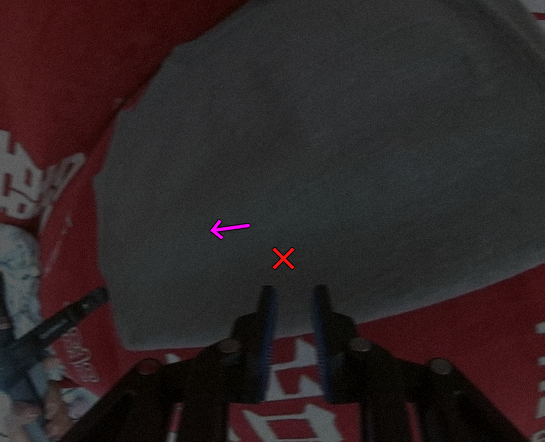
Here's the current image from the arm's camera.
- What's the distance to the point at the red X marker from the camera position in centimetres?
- about 14.6 cm
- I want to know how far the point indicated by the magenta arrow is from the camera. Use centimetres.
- about 17.3 cm
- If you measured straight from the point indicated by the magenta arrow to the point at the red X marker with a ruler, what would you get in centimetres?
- about 5.5 cm
